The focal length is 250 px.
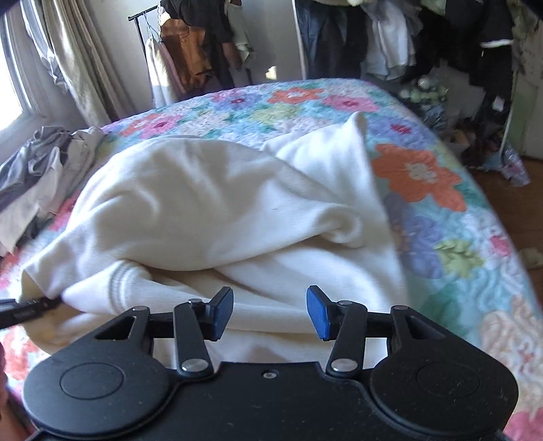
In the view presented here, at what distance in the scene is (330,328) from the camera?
0.307 feet

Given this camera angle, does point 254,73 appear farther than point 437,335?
Yes

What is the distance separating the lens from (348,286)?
0.228m

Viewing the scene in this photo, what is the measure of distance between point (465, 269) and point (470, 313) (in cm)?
5.5

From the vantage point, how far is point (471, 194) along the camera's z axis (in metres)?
0.305

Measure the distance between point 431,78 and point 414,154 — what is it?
1.163m

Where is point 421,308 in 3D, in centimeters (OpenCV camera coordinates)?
(15.2, 7.3, 21.5)

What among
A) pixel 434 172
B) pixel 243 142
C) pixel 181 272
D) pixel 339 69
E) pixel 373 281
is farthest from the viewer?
pixel 339 69

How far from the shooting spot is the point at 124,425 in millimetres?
33

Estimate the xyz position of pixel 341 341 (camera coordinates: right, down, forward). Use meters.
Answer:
(0.021, 0.031, 0.067)

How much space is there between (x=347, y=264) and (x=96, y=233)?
0.255 meters

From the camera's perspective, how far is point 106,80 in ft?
3.716

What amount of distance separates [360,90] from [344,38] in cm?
45.2

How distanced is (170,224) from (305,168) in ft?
0.625

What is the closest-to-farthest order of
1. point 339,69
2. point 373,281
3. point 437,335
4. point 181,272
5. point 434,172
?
point 437,335, point 373,281, point 181,272, point 434,172, point 339,69

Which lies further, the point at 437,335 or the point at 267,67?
the point at 267,67

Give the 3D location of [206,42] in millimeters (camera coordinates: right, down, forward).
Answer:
(-303, -911, 907)

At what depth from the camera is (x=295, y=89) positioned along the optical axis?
74.7cm

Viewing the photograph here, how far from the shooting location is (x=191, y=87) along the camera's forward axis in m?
1.094

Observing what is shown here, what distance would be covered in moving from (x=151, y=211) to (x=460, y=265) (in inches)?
13.77

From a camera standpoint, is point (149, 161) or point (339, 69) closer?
point (149, 161)

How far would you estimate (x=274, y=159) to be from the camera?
0.271 meters

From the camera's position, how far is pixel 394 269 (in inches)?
9.28
